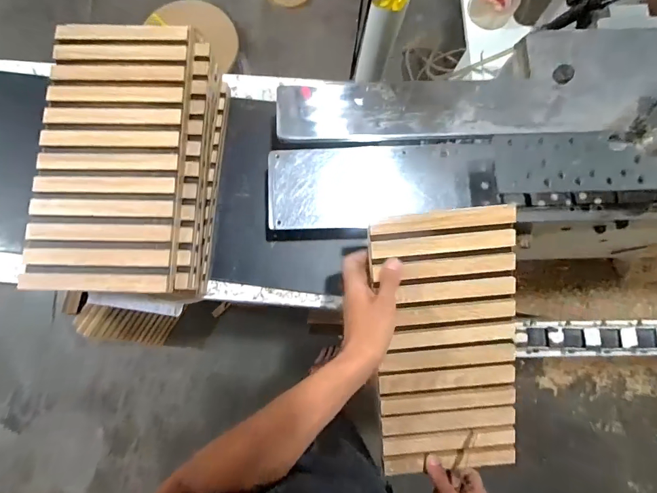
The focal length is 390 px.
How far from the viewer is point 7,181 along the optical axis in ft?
2.169

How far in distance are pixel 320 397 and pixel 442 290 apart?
8.36 inches

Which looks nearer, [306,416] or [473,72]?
[306,416]

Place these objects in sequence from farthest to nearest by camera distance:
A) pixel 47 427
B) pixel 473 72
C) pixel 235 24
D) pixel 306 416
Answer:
pixel 235 24
pixel 47 427
pixel 473 72
pixel 306 416

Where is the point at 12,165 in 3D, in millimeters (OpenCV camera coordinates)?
(-571, -146, 668)

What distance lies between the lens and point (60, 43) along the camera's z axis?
51.3 cm

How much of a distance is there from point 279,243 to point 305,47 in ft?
4.218

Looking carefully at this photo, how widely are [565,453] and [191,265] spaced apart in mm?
1550

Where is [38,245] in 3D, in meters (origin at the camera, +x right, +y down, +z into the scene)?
(-0.359, -0.001, 0.465)

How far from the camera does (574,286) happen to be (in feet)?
4.886

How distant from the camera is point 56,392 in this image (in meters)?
1.383

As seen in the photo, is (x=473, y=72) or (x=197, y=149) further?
(x=473, y=72)

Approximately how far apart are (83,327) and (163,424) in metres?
0.497

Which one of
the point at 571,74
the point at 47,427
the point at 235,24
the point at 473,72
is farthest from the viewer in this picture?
the point at 235,24

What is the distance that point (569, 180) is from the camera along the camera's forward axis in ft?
1.742

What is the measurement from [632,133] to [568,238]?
2.096 feet

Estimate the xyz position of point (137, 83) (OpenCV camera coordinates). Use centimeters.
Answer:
(-29.2, -25.0, 57.0)

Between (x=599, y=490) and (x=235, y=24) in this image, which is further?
(x=235, y=24)

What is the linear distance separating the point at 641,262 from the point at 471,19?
1.085 m

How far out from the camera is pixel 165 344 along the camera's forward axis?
1.396 metres

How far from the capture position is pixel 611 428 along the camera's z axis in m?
1.478

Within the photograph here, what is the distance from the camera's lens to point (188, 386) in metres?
1.369

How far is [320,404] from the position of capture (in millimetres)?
431
